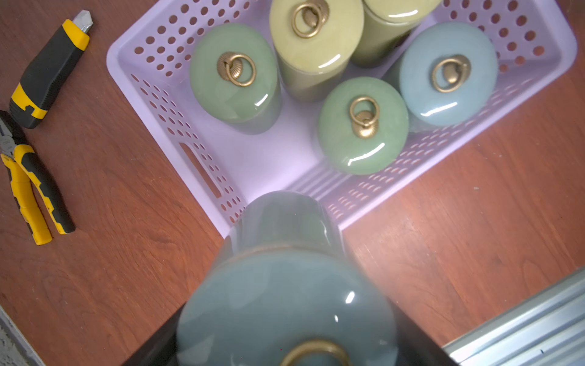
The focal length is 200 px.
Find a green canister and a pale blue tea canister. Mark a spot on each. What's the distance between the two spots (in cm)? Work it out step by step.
Green canister: pixel (362, 130), depth ≈ 17.2 cm
Pale blue tea canister: pixel (443, 74), depth ≈ 16.6 cm
Difference in the image plane ≈ 7.6 cm
Depth difference = 17.2 - 16.6 = 0.6 cm
Distance = sqrt(difference in the image plane^2 + depth difference^2) = sqrt(7.6^2 + 0.6^2) = 7.6 cm
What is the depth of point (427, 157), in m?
0.190
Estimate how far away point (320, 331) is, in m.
0.062
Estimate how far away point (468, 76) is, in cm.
16.4
